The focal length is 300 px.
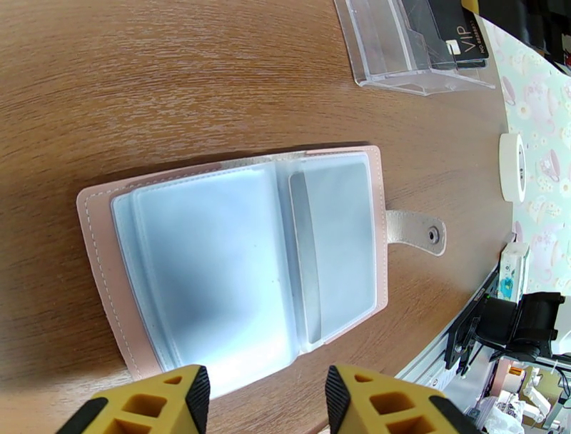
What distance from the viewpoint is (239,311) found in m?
0.120

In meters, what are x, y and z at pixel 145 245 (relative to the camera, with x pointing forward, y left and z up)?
(0.098, 0.044, -0.007)

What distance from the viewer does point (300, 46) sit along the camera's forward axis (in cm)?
13.3

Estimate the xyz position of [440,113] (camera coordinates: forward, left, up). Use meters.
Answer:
(0.218, -0.149, 0.098)

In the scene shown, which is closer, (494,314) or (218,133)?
(218,133)

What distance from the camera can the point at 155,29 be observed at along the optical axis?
95 mm

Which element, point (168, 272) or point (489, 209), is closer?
point (168, 272)

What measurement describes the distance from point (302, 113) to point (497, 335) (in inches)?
14.51

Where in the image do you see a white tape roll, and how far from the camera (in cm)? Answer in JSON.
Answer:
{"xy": [514, 167], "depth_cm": 32.8}

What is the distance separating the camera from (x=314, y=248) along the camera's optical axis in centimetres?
13.7

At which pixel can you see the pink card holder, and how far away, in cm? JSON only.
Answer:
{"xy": [93, 235], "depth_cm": 9.1}

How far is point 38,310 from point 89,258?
33 millimetres

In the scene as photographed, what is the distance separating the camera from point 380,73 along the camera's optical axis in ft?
0.475

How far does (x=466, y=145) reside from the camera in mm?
257

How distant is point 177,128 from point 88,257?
5.9cm

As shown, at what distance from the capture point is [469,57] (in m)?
0.124

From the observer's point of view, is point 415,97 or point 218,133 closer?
point 218,133

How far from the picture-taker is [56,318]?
0.087 m

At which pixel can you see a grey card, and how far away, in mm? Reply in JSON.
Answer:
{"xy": [335, 243], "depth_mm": 144}

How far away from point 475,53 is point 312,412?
248mm
